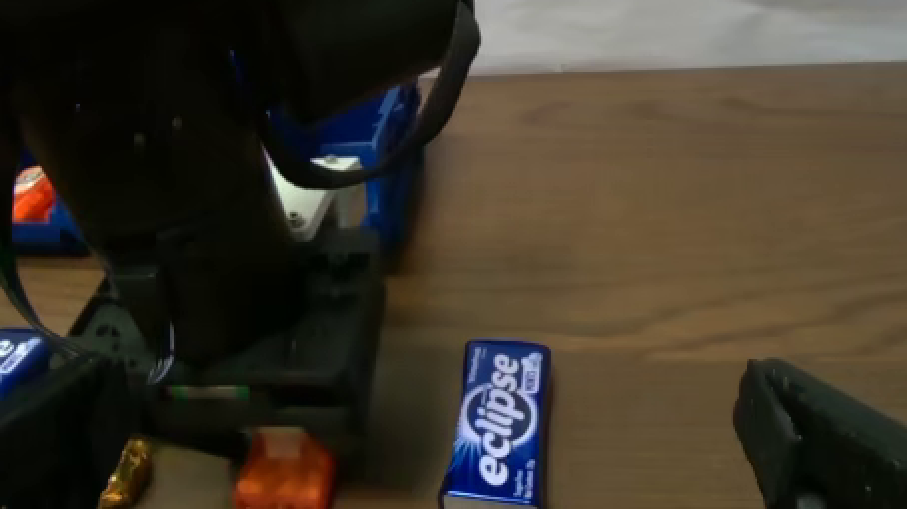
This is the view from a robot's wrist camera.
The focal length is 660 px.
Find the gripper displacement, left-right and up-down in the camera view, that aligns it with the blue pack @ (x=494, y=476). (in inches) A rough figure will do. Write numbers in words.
right one inch / down six inches
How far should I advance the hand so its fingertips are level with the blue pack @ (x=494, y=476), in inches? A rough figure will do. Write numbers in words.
three inches
